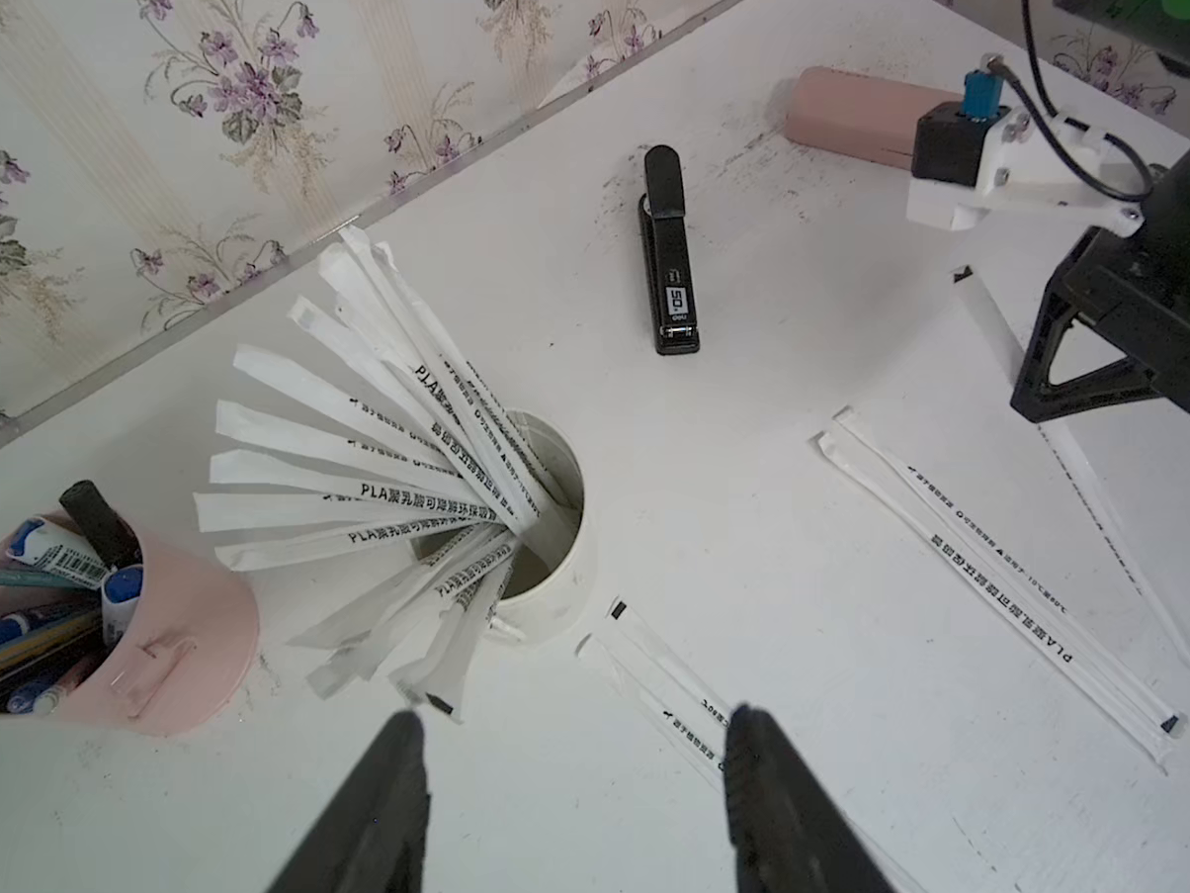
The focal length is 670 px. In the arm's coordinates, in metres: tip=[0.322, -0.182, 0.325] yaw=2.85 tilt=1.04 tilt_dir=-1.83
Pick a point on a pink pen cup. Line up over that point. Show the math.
Pink pen cup: at (179, 657)
Spot straight below the gripper: (616, 803)
Gap right in the picture ~ -0.222 m
Gap up in the picture ~ 0.059 m
Picture right, in the arm's axes = (cos(yaw), sin(yaw)) = (cos(2.85), sin(2.85)) = (-0.958, 0.287)
Picture up, in the arm's axes = (-sin(yaw), cos(yaw)) = (-0.287, -0.958)
Move = gap right * picture right + gap up * picture up = -0.222 * (-0.958, 0.287) + 0.059 * (-0.287, -0.958) = (0.196, -0.120) m
New position = tip + move = (0.322, -0.182) + (0.196, -0.120) = (0.518, -0.302) m
Length of the move = sqrt(0.196**2 + (-0.120)**2) = 0.230 m
Lined up to begin with (within 0.02 m)? 0.230 >= 0.02, so no
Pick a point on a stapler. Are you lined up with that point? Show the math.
Stapler: at (670, 262)
Spot straight below the gripper: (616, 803)
Gap right in the picture ~ 0.047 m
Gap up in the picture ~ 0.314 m
Picture right, in the arm's axes = (cos(yaw), sin(yaw)) = (cos(2.85), sin(2.85)) = (-0.958, 0.287)
Picture up, in the arm's axes = (-sin(yaw), cos(yaw)) = (-0.287, -0.958)
Move = gap right * picture right + gap up * picture up = 0.047 * (-0.958, 0.287) + 0.314 * (-0.287, -0.958) = (-0.135, -0.287) m
New position = tip + move = (0.322, -0.182) + (-0.135, -0.287) = (0.187, -0.469) m
Length of the move = sqrt((-0.135)**2 + (-0.287)**2) = 0.317 m
Lined up (within 0.02 m)? 0.317 >= 0.02, so no
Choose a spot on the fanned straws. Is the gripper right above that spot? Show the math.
Fanned straws: at (374, 458)
Spot straight below the gripper: (616, 803)
Gap right in the picture ~ -0.106 m
Gap up in the picture ~ 0.124 m
Picture right, in the arm's axes = (cos(yaw), sin(yaw)) = (cos(2.85), sin(2.85)) = (-0.958, 0.287)
Picture up, in the arm's axes = (-sin(yaw), cos(yaw)) = (-0.287, -0.958)
Move = gap right * picture right + gap up * picture up = -0.106 * (-0.958, 0.287) + 0.124 * (-0.287, -0.958) = (0.066, -0.149) m
New position = tip + move = (0.322, -0.182) + (0.066, -0.149) = (0.388, -0.331) m
Length of the move = sqrt(0.066**2 + (-0.149)**2) = 0.163 m
Lined up (within 0.02 m)? 0.163 >= 0.02, so no
